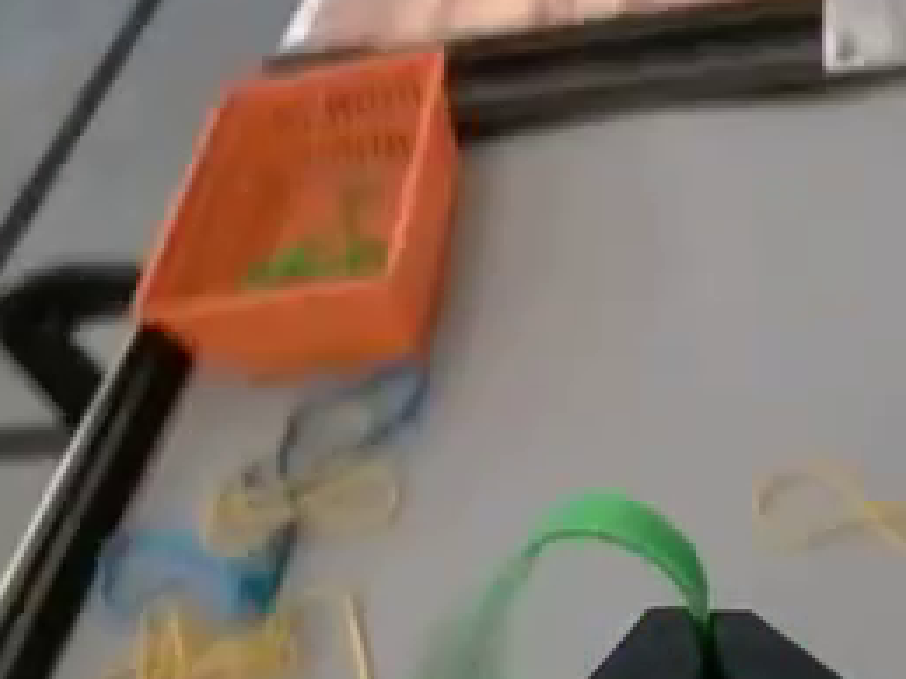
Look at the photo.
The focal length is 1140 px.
gripper aperture needed for the orange basket?
A) 176 millimeters B) 119 millimeters
B

